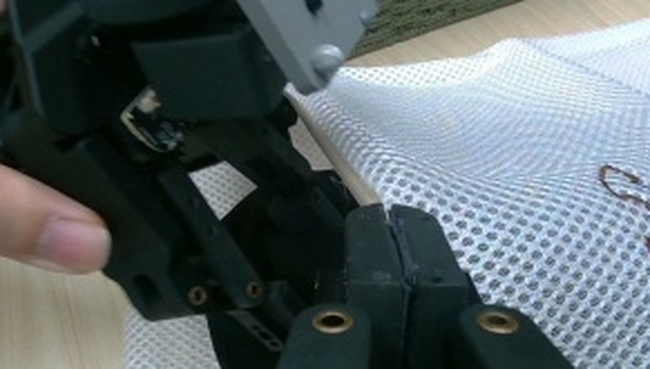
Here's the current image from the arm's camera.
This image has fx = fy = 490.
Input: Which is nearer in depth, pixel x=432, y=200 or pixel x=63, y=54?
Output: Pixel x=63, y=54
Input: What's the camera's distance to pixel x=231, y=61?
Output: 0.083 m
Input: I'm wondering how far pixel x=195, y=115 is from pixel x=43, y=298.
Output: 0.207 m
Input: Guess how far pixel x=43, y=298 is from the lens.
Output: 0.248 m
